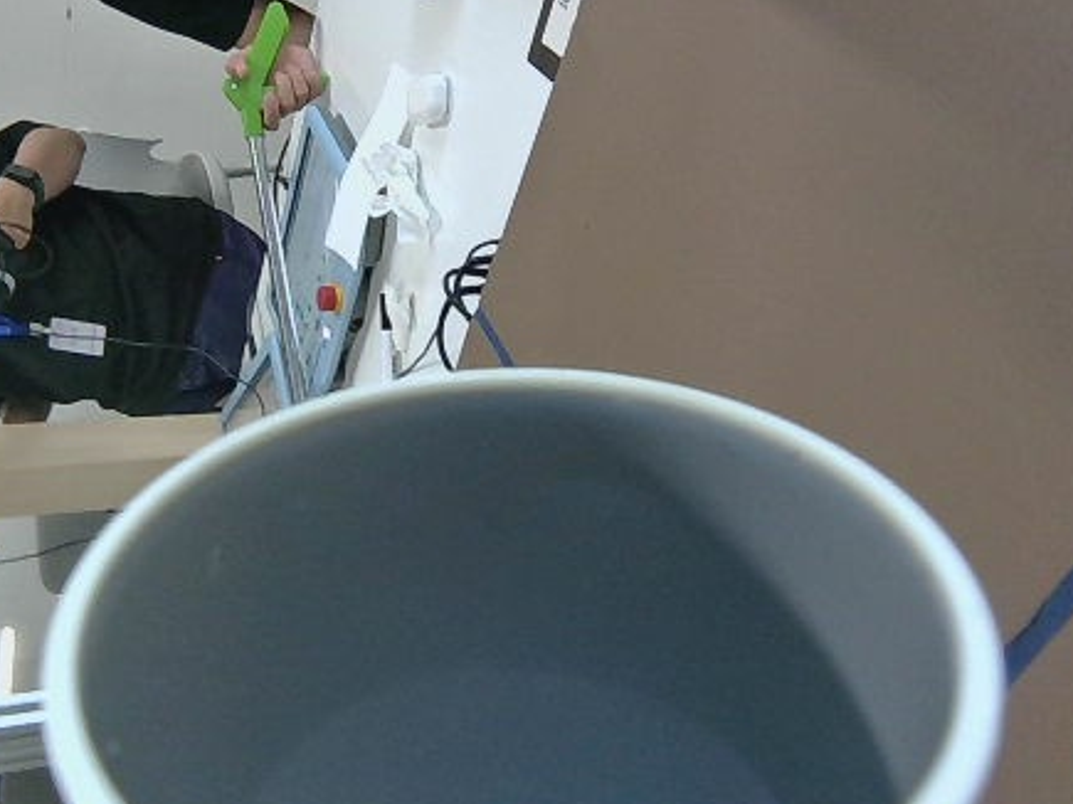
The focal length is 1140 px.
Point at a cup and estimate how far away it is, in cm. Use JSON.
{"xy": [479, 622], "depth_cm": 15.7}
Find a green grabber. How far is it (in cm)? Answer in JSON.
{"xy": [242, 92], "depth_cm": 132.0}
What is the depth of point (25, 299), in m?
1.799
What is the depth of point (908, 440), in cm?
44.8
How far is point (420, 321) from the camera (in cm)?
109.9
